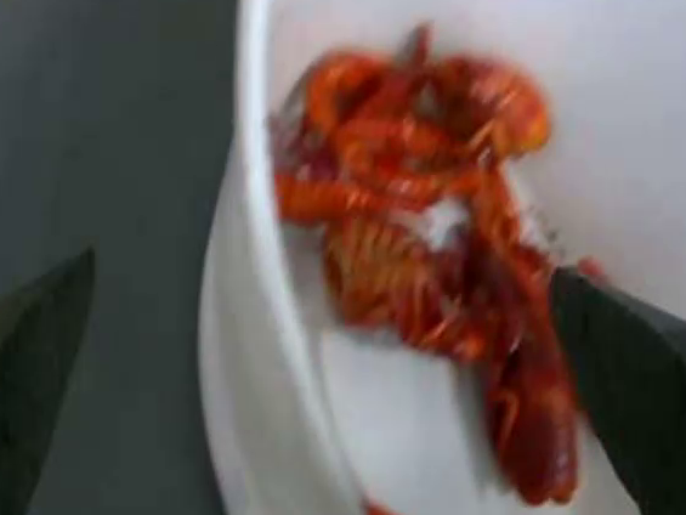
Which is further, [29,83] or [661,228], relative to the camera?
[661,228]

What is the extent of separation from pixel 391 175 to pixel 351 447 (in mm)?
71

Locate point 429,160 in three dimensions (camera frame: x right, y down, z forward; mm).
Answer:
(31, -26, 222)

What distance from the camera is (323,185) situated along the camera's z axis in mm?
196

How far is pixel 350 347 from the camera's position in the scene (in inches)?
8.16

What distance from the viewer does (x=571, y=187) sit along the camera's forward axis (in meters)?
0.259

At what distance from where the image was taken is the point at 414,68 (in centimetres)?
23.1

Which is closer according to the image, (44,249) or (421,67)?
(44,249)

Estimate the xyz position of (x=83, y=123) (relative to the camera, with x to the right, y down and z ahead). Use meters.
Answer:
(-0.088, -0.034, 0.193)

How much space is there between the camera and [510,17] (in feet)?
0.790

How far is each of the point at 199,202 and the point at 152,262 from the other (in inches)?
1.00

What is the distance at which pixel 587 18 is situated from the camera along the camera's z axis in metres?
0.239

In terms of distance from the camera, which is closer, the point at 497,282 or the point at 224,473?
the point at 224,473

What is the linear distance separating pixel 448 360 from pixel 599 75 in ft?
0.347

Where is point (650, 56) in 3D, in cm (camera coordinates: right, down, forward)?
(11.5, -5.7, 23.9)

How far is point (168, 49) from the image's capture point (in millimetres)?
219

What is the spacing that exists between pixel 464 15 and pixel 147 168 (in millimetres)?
130

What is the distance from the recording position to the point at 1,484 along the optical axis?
3.30 inches

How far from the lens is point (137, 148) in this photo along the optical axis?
0.200 m

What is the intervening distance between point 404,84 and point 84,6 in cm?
11.9
